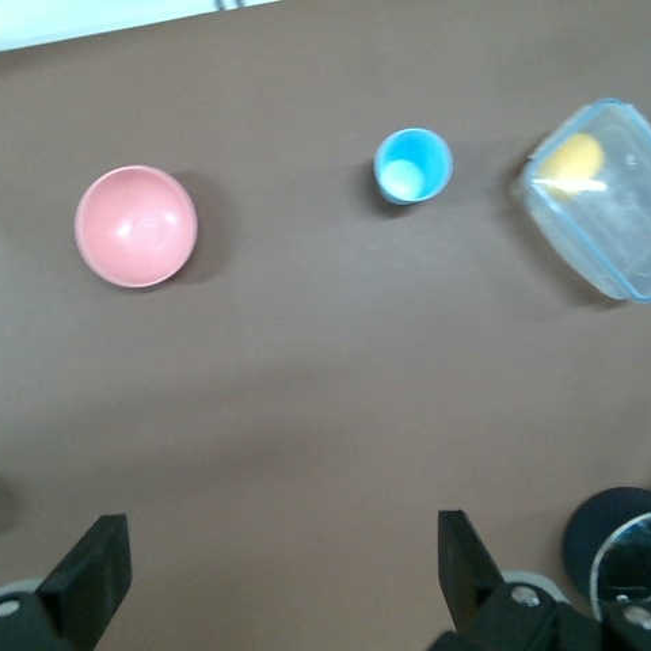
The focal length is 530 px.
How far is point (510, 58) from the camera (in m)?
0.623
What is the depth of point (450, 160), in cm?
63.2
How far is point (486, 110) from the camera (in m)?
0.627
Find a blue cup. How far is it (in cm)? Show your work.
Pixel: (415, 159)
Opposite edges: (401, 130), (424, 200)
Apparent size = √((424 - 401)² + (200 - 130)²) = 74 px
True size ≈ 8.3 cm
Distance from the camera = focal length × true size / apparent size = 530 × 8.3 / 74 = 59.4 cm
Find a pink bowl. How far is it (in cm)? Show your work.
Pixel: (134, 213)
Opposite edges: (75, 226), (195, 226)
Apparent size = 195 - 75 = 120 px
True size ≈ 13.4 cm
Distance from the camera = focal length × true size / apparent size = 530 × 13.4 / 120 = 59.2 cm
